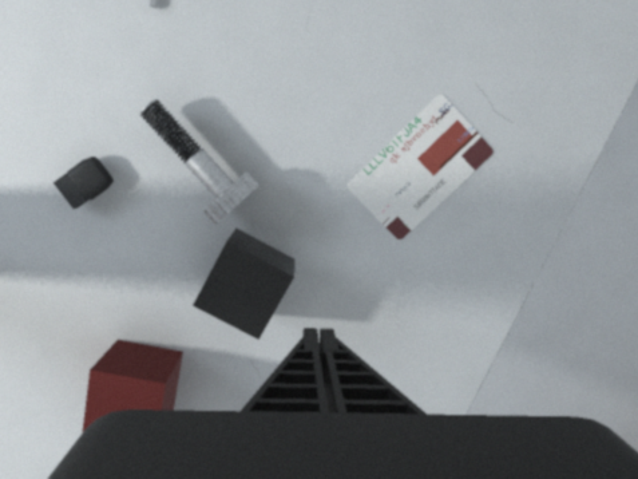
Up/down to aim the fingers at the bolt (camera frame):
Up.
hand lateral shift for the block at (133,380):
110 mm to the left.
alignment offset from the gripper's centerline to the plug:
145 mm to the left and 51 mm up.
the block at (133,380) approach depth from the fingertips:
120 mm.
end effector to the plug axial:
150 mm.
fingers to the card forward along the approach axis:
161 mm.
